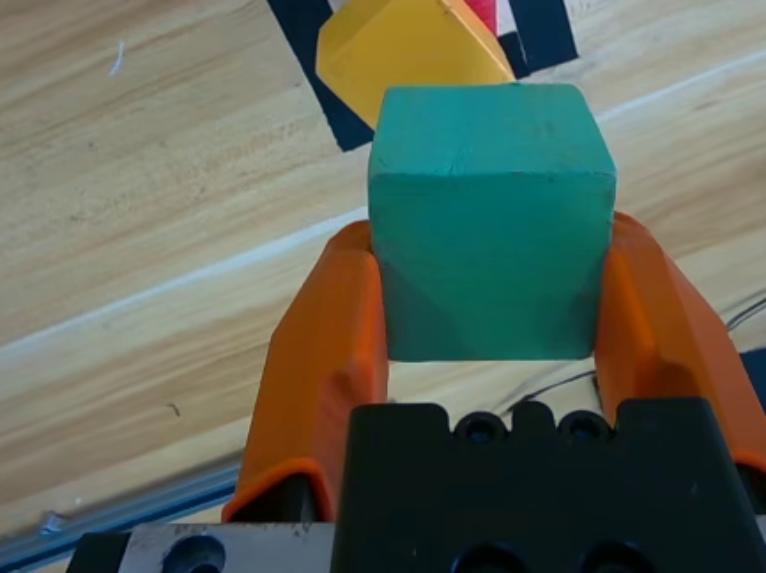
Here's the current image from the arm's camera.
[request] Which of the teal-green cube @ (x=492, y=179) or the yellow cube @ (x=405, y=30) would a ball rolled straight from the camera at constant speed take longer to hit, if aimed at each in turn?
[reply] The yellow cube
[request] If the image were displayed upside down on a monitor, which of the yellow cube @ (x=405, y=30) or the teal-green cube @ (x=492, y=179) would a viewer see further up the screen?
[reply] The teal-green cube
